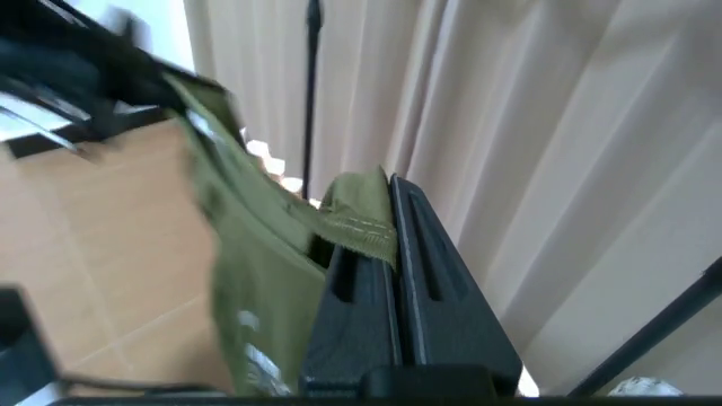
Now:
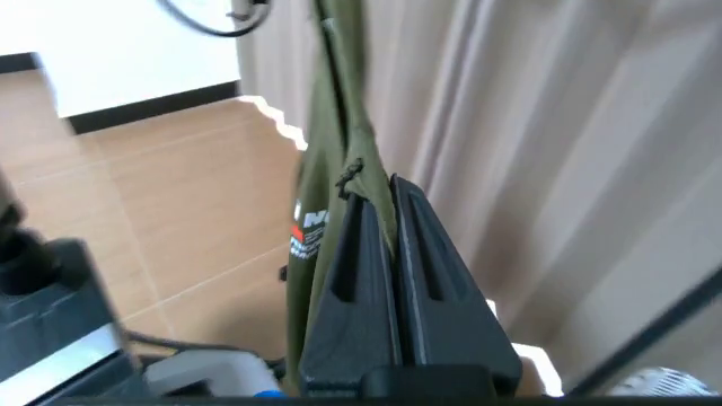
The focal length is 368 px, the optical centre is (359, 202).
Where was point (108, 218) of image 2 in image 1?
[55, 250]
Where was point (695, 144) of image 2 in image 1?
[658, 154]
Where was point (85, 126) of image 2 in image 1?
[25, 150]
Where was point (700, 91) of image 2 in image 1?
[659, 103]
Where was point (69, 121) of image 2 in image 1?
[8, 144]
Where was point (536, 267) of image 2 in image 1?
[510, 279]
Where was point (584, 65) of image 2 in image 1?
[549, 78]
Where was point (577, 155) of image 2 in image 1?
[546, 166]
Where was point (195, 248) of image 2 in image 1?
[155, 278]
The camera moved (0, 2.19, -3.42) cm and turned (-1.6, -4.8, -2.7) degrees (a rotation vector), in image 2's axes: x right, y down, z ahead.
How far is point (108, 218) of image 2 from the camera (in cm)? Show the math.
Same point in image 1: (55, 250)
Lens distortion: small
With the camera's turn undone = (55, 250) rotated by (1.6, 4.8, 2.7) degrees = (103, 224)
Shift in y = 224 − 218 = 6 px, too small to triangulate
Depth ≈ 125.5 cm
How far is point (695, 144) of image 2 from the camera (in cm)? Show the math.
Same point in image 1: (658, 154)
Lens distortion: small
With the camera's turn undone = (658, 154) rotated by (1.6, 4.8, 2.7) degrees = (717, 155)
Shift in x = 717 − 695 = 22 px
Pixels from centre = 717 − 359 = 358 px
Depth = (focal length × move right − pixels from centre × move ahead) ÷ shift = (368 × 0 − 358 × (-3.42)) ÷ 22 = (0 − (-1224.36)) ÷ 22 = 1224.36 ÷ 22 = 55.7 cm
